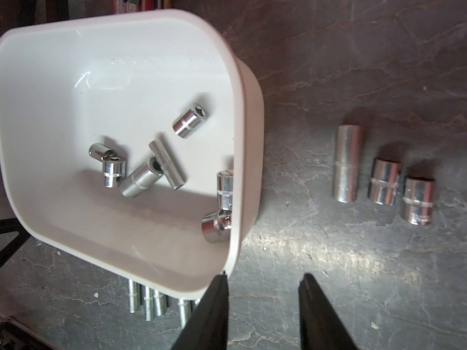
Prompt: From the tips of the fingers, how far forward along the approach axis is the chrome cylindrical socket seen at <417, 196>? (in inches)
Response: Roughly 2.1 inches ahead of the tips.

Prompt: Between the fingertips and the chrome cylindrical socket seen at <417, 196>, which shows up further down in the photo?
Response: In the photo, the fingertips appear further down.

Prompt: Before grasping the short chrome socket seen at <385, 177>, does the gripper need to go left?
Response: no

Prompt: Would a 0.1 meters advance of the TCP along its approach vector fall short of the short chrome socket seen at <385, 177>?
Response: no

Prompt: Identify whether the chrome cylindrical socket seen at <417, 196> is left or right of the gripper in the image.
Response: Easy: right.

